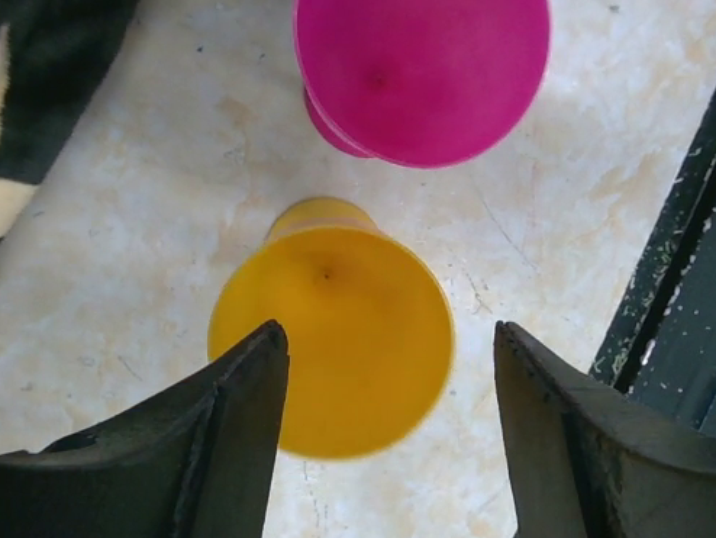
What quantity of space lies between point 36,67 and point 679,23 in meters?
0.360

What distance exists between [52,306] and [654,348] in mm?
390

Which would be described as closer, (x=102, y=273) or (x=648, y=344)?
(x=102, y=273)

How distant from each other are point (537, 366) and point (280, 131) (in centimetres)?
26.1

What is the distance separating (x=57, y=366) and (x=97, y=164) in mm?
125

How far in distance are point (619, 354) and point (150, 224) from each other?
322 millimetres

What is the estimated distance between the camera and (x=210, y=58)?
1.068 ft

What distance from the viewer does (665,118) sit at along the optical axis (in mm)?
353

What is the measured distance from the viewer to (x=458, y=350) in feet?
1.219

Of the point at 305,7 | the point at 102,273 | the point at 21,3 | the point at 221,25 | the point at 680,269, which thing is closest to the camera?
the point at 305,7

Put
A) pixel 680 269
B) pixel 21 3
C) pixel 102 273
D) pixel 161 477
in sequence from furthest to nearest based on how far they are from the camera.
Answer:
pixel 680 269, pixel 102 273, pixel 21 3, pixel 161 477

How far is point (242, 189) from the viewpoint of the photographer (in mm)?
341

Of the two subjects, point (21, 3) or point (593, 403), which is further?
point (21, 3)

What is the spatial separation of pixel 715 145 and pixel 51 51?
39.1 centimetres

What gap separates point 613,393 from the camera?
0.305 feet

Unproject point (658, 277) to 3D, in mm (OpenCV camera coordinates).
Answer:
(208, 6, 379)

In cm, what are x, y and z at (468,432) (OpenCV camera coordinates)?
(7.6, 11.2, 38.3)

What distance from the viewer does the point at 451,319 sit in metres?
0.190

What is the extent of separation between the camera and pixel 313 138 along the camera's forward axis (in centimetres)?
33.9

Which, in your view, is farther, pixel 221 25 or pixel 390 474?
pixel 390 474

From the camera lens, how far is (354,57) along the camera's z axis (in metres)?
0.188

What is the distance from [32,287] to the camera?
0.342 metres

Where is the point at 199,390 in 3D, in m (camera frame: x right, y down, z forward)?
(-0.027, 0.021, 0.100)
